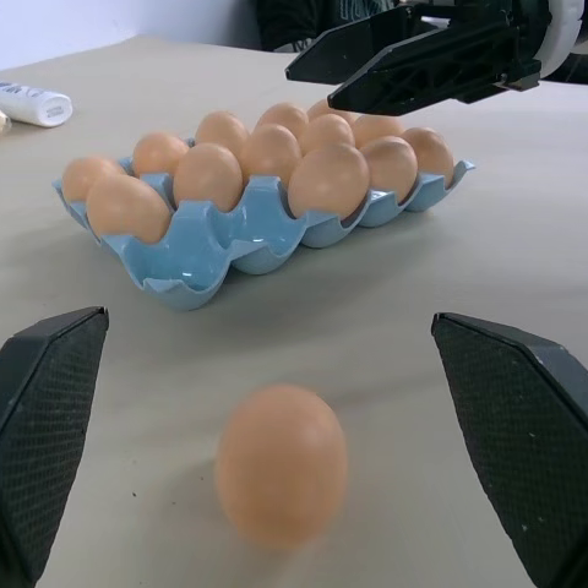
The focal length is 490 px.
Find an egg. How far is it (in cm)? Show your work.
Position in the image: (282, 446)
Edges: (281, 385), (281, 549)
Size in pixels = 549 - 385 = 164 px
Physical size ~ 4.6 cm
Depth = focal length * physical size / size in pixels = 490 * 4.6 / 164 = 13.7 cm
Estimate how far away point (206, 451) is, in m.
0.156
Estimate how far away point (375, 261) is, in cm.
26.0
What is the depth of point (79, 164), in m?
0.274
